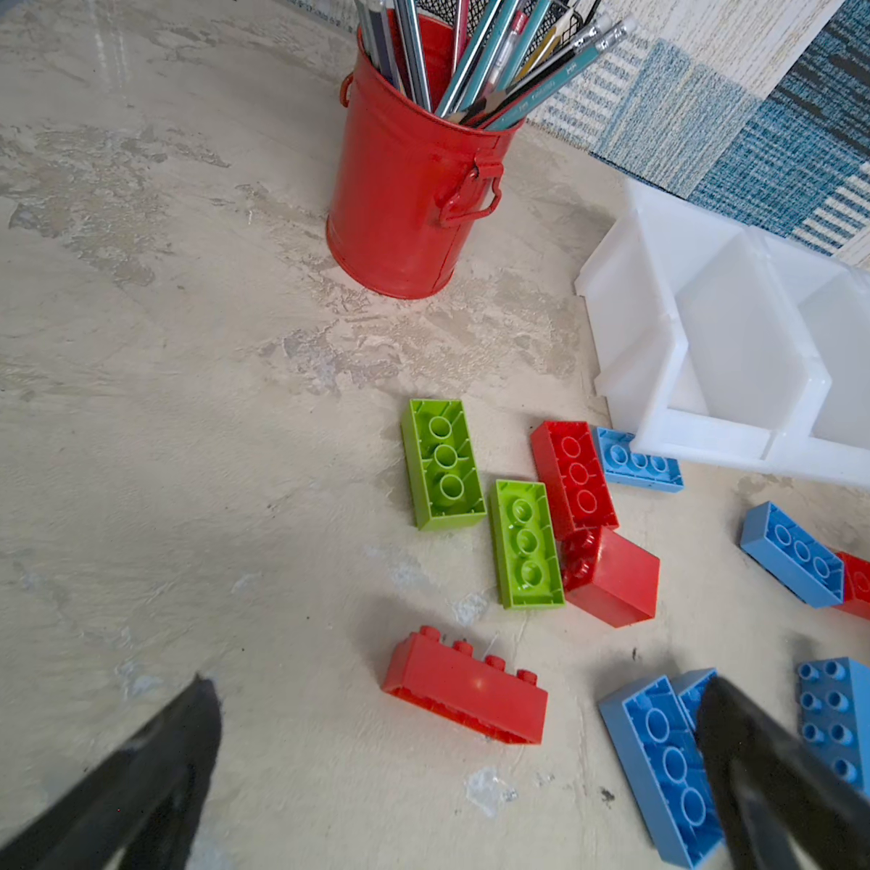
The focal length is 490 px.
Leave the rightmost of the two items and take the other. Which one gets taken, the red lego located at (565, 448) or the red pencil cup located at (420, 170)? Answer: the red pencil cup
If you extend the line from the red pencil cup located at (420, 170) through the red lego located at (565, 448) beyond the red lego located at (565, 448), does it keep heading left or right horizontally? Answer: right
